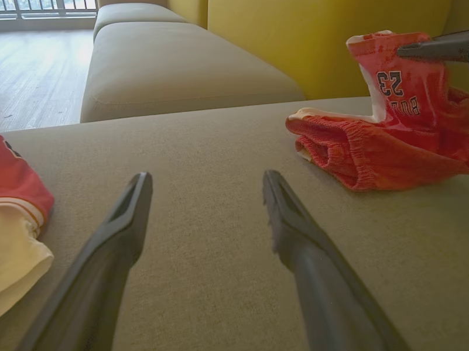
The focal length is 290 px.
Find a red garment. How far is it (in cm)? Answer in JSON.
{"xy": [399, 149], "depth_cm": 27.6}
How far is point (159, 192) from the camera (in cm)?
29.1
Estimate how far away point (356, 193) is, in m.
0.30
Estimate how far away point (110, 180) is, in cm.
30.7
